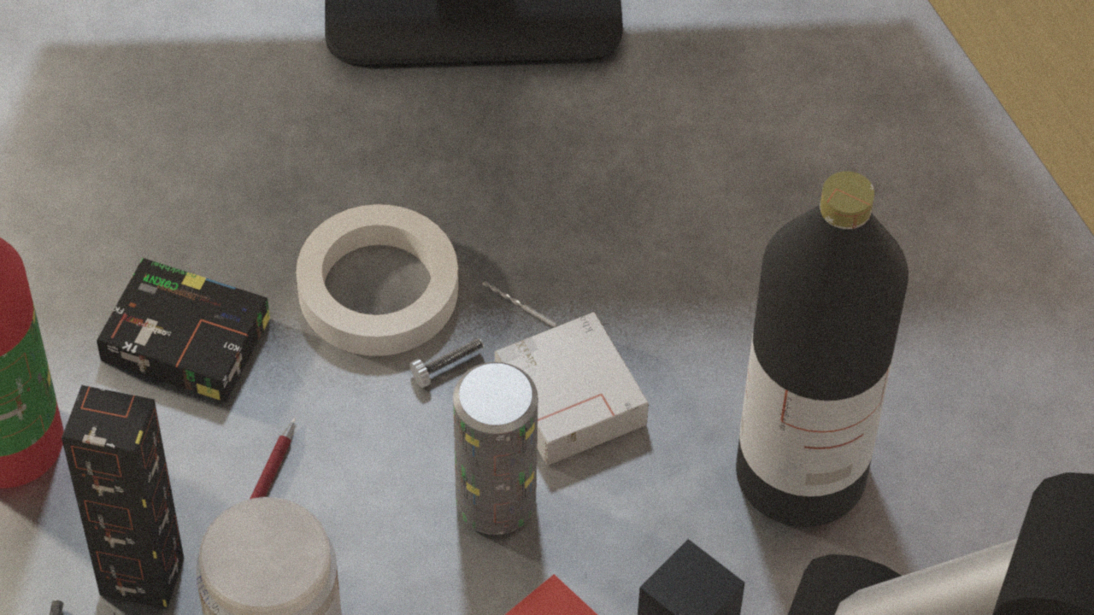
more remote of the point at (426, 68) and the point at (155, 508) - The point at (426, 68).
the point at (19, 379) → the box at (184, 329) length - 16 centimeters.
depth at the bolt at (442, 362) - 193 centimeters.
